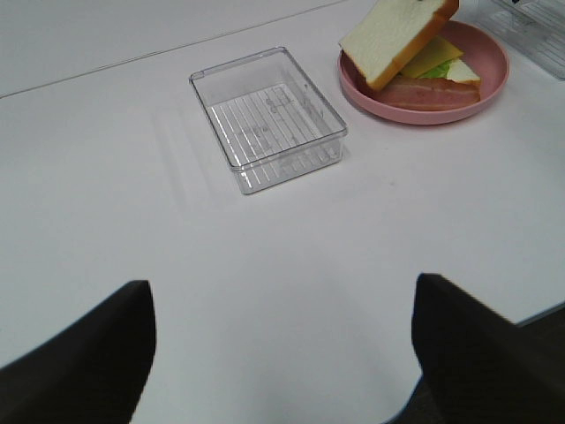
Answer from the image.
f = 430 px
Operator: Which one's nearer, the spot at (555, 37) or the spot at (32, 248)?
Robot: the spot at (32, 248)
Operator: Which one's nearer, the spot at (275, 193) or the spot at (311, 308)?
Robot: the spot at (311, 308)
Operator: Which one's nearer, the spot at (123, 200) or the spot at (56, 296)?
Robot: the spot at (56, 296)
